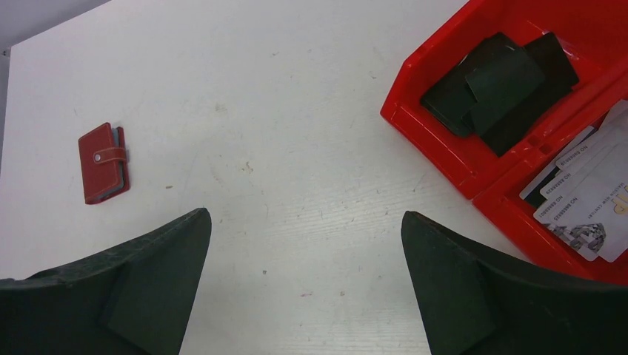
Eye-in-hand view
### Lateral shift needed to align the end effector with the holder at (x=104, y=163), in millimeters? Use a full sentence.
The TCP must translate sideways to align with the holder at (x=104, y=163), by 300 mm left.

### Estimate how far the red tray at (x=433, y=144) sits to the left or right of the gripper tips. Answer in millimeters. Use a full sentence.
The arm's lateral step to align the jaws with the red tray at (x=433, y=144) is 114 mm right.

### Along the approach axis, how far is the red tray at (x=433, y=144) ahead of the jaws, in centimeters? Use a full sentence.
The along-axis distance from the fingertips to the red tray at (x=433, y=144) works out to 12.8 cm.

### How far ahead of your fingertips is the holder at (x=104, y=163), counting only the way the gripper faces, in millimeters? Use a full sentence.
The gripper's remaining advance to be level with the holder at (x=104, y=163) is 234 mm.

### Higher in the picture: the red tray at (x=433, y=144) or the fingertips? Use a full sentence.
The red tray at (x=433, y=144) is higher in the picture.

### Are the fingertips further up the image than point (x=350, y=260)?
Yes.

